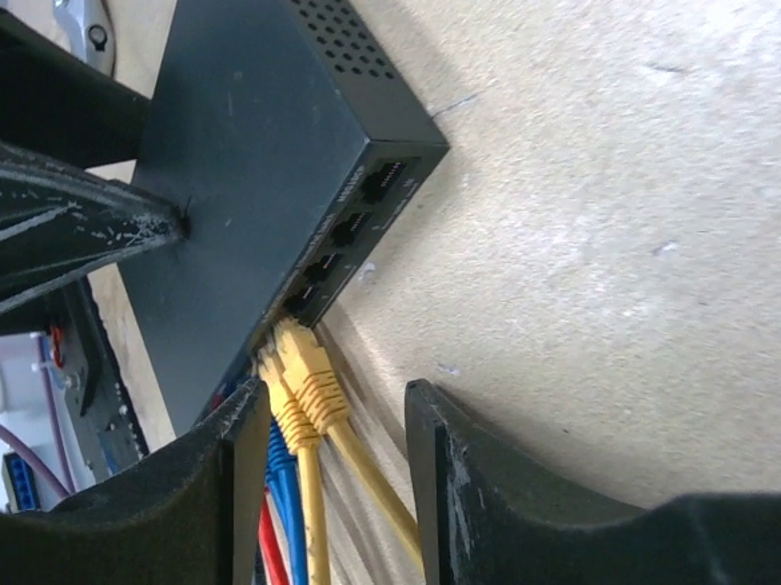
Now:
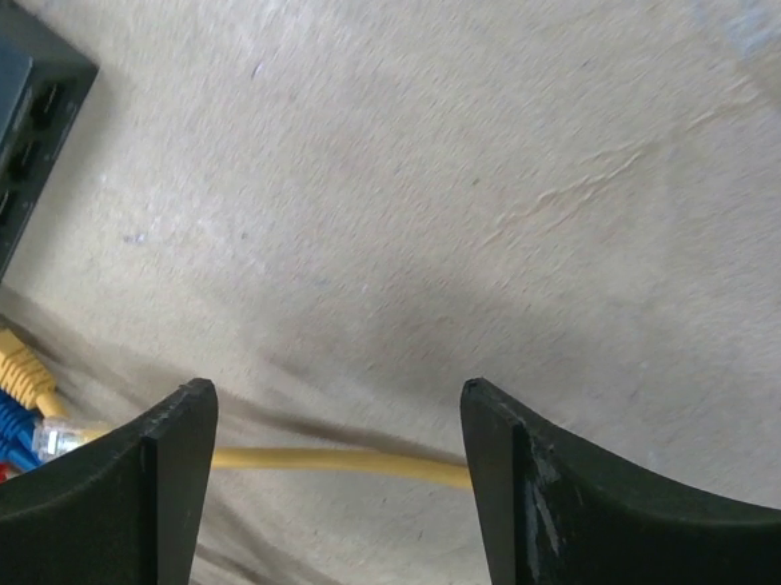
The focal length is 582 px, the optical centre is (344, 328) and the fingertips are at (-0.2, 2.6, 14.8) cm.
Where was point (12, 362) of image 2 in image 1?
[314, 381]
